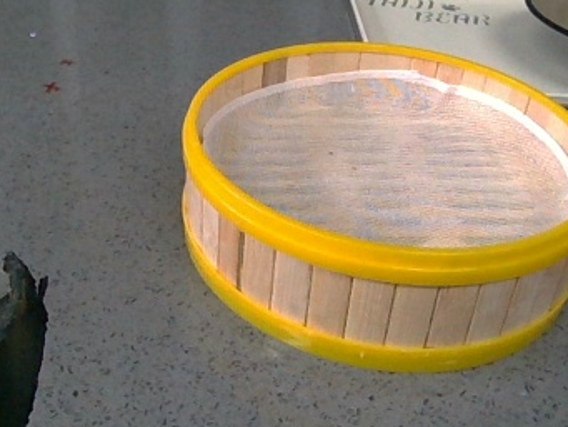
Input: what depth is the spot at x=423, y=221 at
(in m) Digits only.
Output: 0.351
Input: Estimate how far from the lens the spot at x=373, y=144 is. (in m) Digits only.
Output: 0.412
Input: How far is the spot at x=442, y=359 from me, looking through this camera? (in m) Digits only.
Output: 0.301
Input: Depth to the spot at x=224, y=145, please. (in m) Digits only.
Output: 0.383
